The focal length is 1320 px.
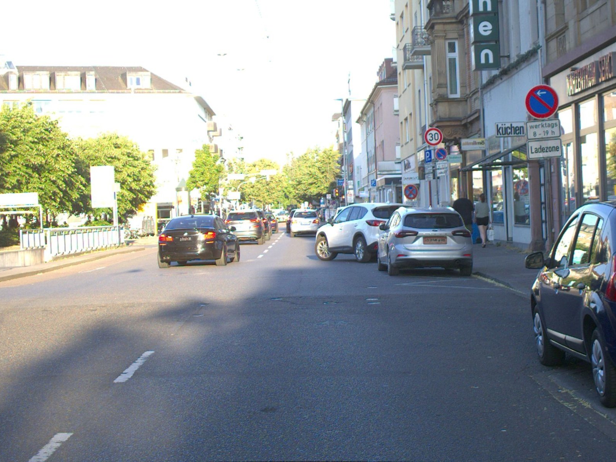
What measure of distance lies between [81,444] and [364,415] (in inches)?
88.6

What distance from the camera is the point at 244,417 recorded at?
9632 millimetres

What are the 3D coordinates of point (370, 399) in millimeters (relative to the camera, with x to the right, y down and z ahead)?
(499, 1336, 10519)

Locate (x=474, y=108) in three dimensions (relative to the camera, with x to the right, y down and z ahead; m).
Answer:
(6.20, -4.52, 49.10)

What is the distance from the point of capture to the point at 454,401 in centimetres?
1037

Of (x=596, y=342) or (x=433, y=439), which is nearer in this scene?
(x=433, y=439)

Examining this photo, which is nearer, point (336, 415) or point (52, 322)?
point (336, 415)

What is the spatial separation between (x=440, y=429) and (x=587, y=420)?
122cm

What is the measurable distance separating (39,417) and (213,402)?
1.38 meters

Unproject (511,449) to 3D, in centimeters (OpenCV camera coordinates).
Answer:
(130, 139, 844)

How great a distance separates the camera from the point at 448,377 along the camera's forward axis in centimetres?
1181

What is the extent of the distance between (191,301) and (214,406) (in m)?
11.7

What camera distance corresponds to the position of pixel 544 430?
9.10 meters

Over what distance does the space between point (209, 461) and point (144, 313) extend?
11631 millimetres

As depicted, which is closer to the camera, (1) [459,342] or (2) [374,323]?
(1) [459,342]

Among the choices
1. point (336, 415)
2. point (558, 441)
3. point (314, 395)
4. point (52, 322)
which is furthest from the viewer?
point (52, 322)

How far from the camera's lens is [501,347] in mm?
13918

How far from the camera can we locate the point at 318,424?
9.34 meters

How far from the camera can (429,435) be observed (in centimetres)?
885

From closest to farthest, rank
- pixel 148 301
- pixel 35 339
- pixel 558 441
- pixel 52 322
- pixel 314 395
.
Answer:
pixel 558 441 → pixel 314 395 → pixel 35 339 → pixel 52 322 → pixel 148 301

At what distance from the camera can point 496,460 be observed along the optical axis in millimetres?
8048

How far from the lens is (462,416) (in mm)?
9726

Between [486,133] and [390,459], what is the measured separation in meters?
39.9
